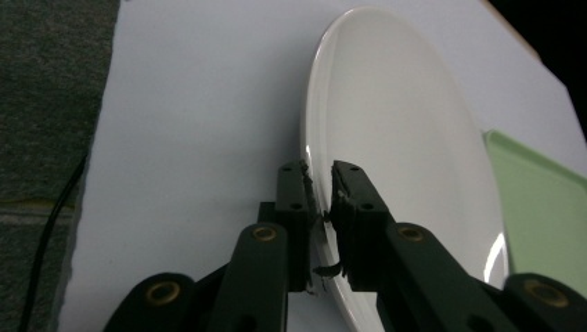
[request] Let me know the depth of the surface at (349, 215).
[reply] approximately 7.9 centimeters
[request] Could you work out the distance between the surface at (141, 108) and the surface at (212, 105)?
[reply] approximately 2.7 centimeters
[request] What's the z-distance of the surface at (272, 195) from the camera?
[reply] approximately 12.8 centimeters
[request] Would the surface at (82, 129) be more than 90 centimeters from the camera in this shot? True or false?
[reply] false
